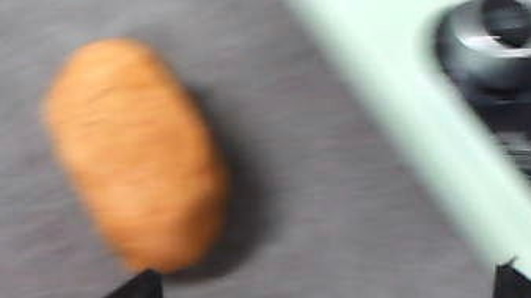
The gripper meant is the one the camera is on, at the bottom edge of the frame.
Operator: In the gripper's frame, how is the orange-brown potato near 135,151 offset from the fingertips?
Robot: Left: 68 mm; down: 28 mm; forward: 124 mm.
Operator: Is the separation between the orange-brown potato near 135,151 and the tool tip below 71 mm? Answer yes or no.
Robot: No.
